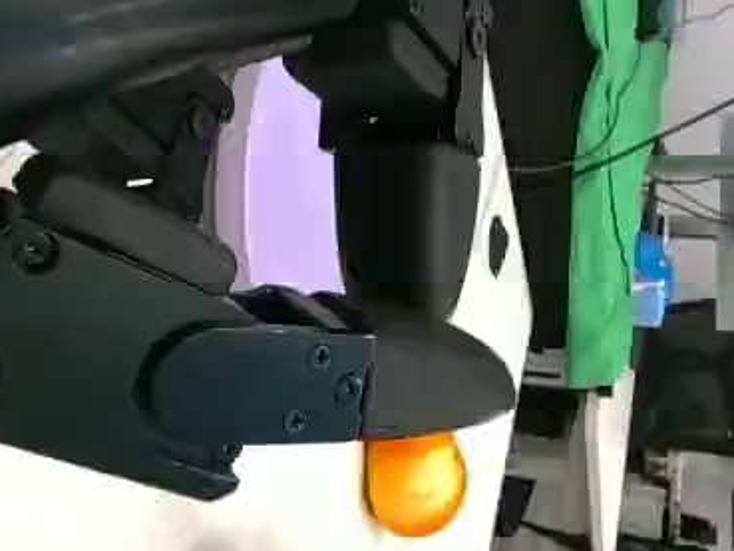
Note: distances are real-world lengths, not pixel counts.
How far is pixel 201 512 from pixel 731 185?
4.102 feet

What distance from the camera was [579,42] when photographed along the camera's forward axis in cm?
63.5

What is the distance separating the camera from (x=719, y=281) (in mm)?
1217

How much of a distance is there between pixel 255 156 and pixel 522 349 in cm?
58.2

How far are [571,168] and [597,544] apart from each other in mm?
748

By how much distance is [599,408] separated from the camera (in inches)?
42.02

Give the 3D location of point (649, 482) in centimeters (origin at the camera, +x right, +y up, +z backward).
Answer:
(180.8, -132.6, -509.3)

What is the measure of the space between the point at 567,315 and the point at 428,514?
47.8 centimetres

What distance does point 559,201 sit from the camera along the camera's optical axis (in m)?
0.761

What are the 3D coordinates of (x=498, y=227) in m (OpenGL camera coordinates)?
(0.119, 0.044, -0.714)

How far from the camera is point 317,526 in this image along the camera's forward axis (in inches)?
15.30

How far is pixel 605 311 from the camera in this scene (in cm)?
83.7

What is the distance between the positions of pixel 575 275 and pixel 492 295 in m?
0.148

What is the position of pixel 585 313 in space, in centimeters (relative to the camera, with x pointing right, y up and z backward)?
(23.2, -3.9, -83.5)

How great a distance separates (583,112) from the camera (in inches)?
26.78

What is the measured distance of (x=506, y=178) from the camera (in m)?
0.745

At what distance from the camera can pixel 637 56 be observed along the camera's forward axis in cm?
89.7
